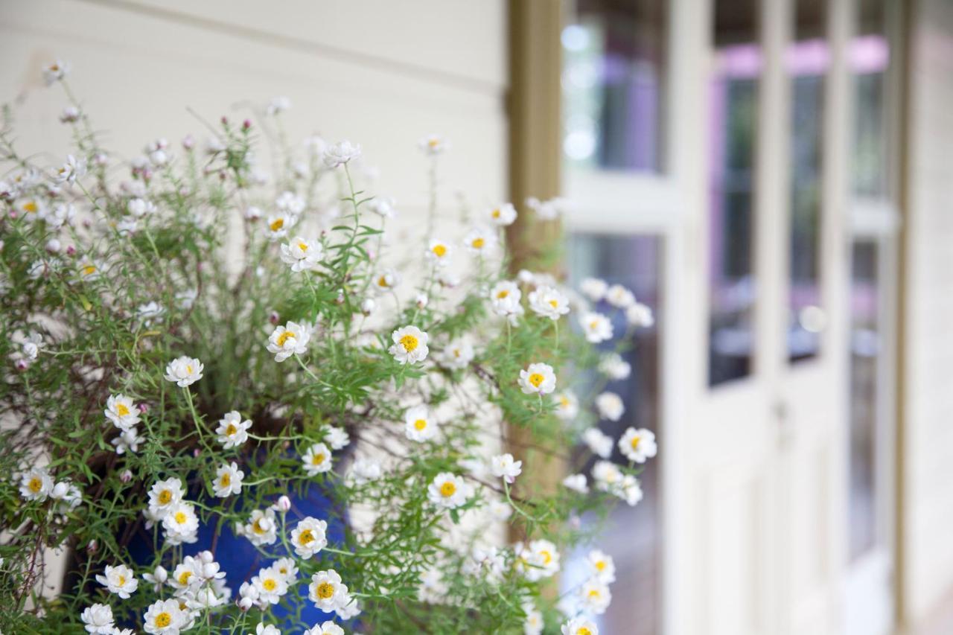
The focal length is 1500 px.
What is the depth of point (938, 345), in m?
3.821
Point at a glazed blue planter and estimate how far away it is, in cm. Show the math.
Position in the image: (254, 560)
Endpoints: (133, 560), (341, 542)
Size in the image = √((341 − 133)² + (560 − 542)²) = 209 px
Physical size ≈ 20.1 cm
Distance from the camera = focal length × physical size / size in the image = 1500 × 20.1 / 209 = 144.3 cm
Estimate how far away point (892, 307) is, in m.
3.493
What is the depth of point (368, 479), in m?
1.441
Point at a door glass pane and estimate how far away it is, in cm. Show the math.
Position in the image: (864, 396)
Endpoints: (864, 553), (867, 241)
Size in the image = √((867 − 864)² + (553 − 241)²) = 312 px
Physical size ≈ 70.9 cm
Distance from the camera = focal length × physical size / size in the image = 1500 × 70.9 / 312 = 340.9 cm
